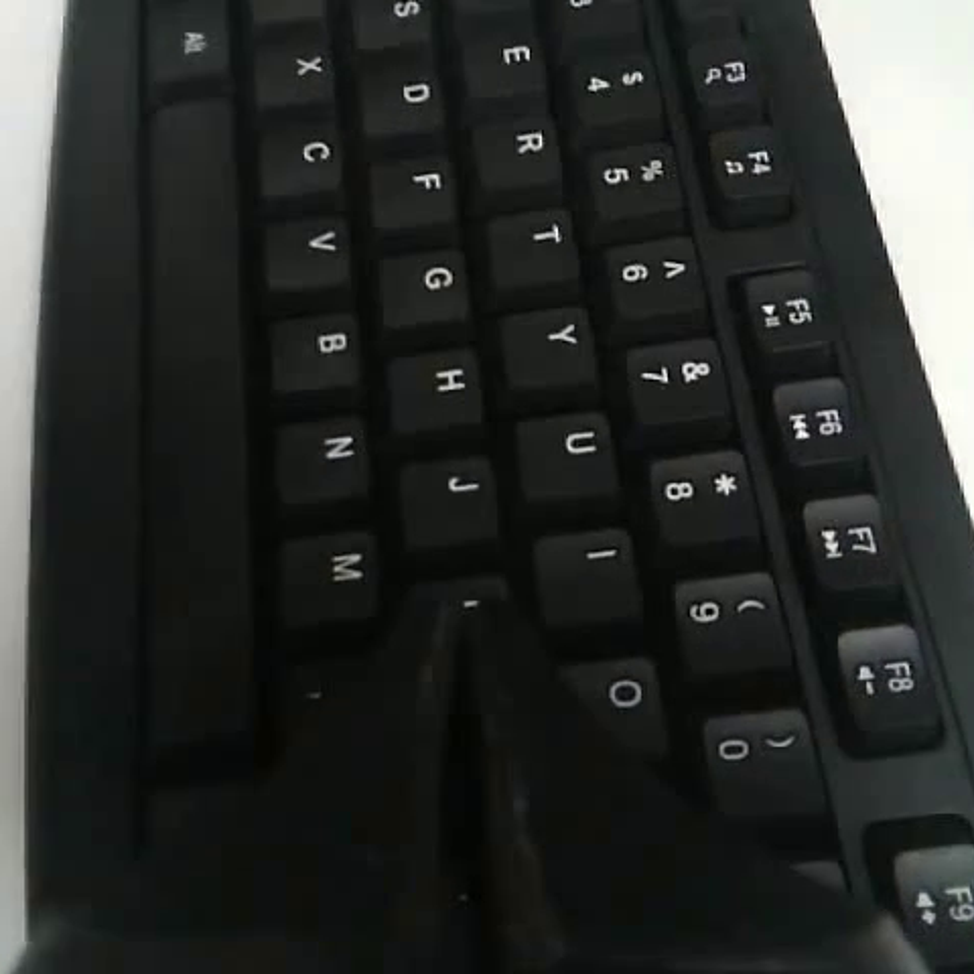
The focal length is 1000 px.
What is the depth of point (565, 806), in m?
0.071
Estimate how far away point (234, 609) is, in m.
0.150
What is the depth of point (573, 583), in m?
0.146
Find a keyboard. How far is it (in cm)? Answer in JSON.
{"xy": [469, 303], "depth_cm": 16.5}
